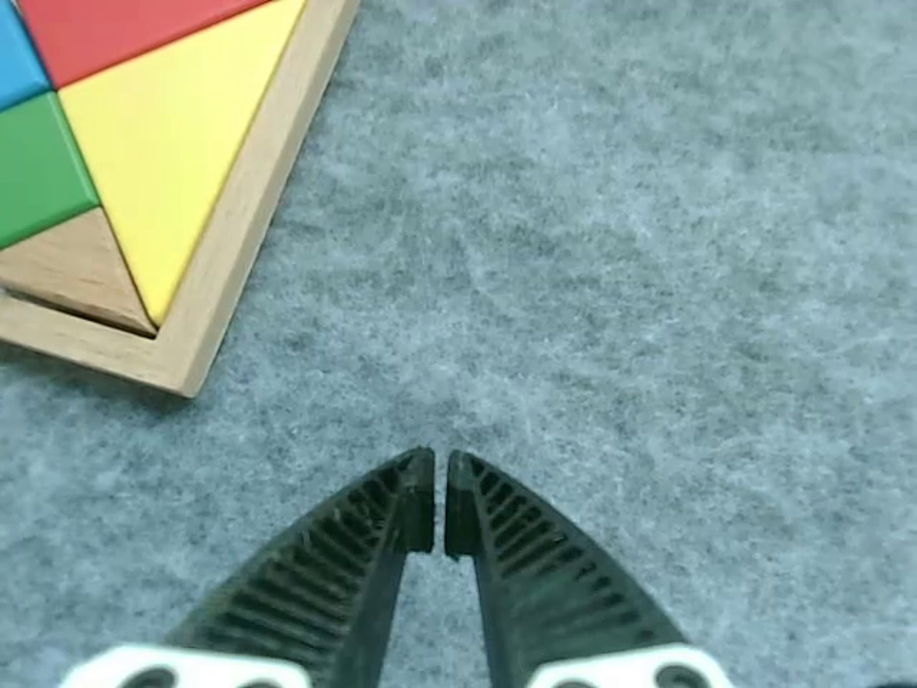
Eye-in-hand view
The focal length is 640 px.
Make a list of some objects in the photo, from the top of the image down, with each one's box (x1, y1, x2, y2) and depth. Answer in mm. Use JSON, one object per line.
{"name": "yellow triangle block", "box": [59, 0, 305, 325], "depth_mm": 155}
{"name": "blue block", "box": [0, 0, 50, 110], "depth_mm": 158}
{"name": "wooden puzzle tray", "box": [0, 0, 358, 397], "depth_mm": 154}
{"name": "green block", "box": [0, 93, 99, 249], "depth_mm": 150}
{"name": "natural wood triangle block", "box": [0, 209, 156, 335], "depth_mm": 145}

